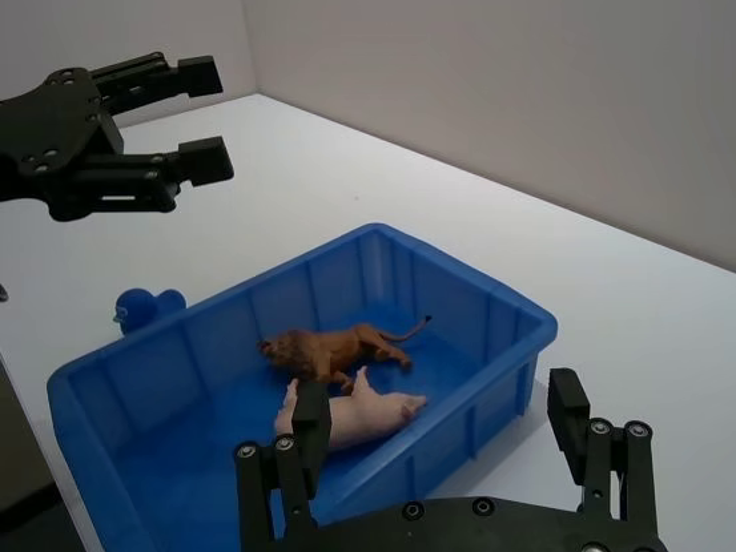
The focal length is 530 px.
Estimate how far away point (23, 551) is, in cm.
91.0
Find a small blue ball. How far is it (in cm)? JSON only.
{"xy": [141, 307], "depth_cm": 39.5}
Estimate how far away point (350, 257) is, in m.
0.404
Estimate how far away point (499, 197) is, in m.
0.597
